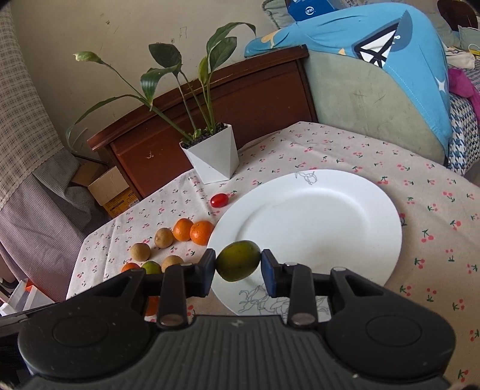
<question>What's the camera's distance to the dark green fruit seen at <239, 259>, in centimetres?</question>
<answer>12.9 centimetres</answer>
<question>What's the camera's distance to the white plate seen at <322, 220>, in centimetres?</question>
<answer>22.8 centimetres</answer>
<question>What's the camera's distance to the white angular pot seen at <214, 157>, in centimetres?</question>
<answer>36.6 centimetres</answer>
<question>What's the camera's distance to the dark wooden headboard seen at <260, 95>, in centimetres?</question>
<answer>43.2 centimetres</answer>
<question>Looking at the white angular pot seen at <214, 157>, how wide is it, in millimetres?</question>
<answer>81 millimetres</answer>
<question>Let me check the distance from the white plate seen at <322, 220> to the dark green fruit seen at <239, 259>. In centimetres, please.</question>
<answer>13.5 centimetres</answer>
